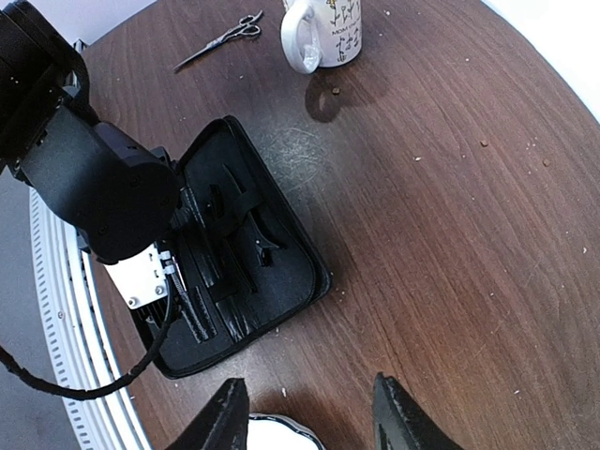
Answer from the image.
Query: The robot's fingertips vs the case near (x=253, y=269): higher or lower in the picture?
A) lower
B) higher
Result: A) lower
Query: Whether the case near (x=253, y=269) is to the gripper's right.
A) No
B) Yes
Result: A) No
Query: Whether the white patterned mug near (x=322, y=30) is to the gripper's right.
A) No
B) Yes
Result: B) Yes
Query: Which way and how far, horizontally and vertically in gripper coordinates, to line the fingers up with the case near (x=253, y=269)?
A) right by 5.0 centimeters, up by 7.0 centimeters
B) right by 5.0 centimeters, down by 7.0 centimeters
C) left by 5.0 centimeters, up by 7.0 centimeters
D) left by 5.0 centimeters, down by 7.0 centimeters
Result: D) left by 5.0 centimeters, down by 7.0 centimeters
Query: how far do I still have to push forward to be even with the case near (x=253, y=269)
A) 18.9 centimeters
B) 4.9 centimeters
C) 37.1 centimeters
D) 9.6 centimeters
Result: A) 18.9 centimeters
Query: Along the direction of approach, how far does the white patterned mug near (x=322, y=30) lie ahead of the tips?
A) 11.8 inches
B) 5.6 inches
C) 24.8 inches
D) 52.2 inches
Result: A) 11.8 inches
